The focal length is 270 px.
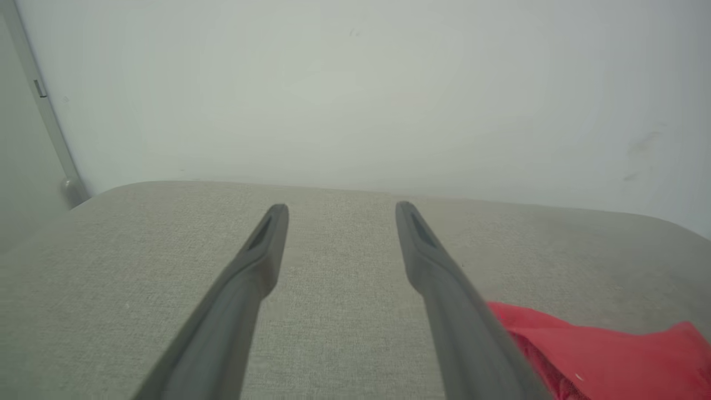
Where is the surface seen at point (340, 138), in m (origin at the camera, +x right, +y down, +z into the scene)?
(-0.033, -0.115, 0.621)

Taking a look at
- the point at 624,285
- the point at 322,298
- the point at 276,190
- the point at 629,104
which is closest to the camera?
the point at 322,298

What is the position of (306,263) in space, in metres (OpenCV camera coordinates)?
(-0.052, 0.082, 0.300)

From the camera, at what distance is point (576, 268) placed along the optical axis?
331 mm

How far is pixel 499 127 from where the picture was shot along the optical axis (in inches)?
24.54

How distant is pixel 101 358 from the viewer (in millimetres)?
194

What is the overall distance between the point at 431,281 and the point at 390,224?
12.34 inches

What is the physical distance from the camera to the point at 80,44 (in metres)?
0.522

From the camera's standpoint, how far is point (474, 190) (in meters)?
0.696

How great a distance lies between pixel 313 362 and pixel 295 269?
3.99 inches

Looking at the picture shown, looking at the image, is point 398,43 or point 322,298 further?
point 398,43

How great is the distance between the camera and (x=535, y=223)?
1.400 feet

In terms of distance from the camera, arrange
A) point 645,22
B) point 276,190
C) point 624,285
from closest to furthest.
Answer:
1. point 624,285
2. point 276,190
3. point 645,22

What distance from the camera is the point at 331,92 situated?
1.891 feet

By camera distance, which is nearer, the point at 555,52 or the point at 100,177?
the point at 555,52

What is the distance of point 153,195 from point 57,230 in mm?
117

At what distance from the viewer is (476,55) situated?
552 mm

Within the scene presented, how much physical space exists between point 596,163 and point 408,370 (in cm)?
76.7

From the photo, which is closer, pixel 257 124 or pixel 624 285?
pixel 624 285

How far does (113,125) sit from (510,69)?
2.901ft

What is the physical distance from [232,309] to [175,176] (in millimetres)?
727

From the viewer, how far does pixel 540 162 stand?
0.667 meters

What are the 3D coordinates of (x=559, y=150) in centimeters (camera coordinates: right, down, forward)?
(50.0, -9.2, 65.4)
